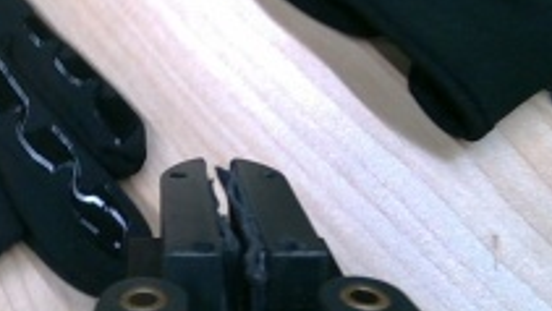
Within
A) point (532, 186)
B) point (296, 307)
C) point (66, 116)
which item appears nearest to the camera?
point (296, 307)

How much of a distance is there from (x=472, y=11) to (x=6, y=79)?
0.132 metres

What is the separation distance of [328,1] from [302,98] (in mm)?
30

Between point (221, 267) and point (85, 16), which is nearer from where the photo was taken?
point (221, 267)

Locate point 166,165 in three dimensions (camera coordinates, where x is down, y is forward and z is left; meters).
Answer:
(0.003, 0.163, 0.032)

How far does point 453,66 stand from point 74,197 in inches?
4.20

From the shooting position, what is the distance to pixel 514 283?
0.534ft

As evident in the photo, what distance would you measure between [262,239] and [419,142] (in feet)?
0.339

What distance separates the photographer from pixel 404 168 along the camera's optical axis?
17.1cm

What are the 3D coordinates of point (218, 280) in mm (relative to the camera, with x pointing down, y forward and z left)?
(17, 77, 8)

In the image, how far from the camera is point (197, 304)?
0.252ft

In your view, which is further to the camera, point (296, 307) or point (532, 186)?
point (532, 186)

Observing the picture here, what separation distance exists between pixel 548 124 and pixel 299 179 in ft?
0.243

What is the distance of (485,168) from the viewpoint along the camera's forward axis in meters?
0.174

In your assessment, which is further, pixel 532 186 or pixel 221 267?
pixel 532 186

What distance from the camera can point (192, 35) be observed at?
0.586 feet

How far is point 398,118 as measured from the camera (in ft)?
0.579

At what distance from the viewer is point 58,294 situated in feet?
0.477

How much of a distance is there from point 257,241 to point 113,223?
2.80 inches

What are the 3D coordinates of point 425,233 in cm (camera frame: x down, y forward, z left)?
(2.2, 16.5, -4.0)

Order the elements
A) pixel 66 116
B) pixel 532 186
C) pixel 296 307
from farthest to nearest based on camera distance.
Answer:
pixel 532 186 > pixel 66 116 > pixel 296 307

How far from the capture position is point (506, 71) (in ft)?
0.549

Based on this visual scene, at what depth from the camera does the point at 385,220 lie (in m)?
0.165
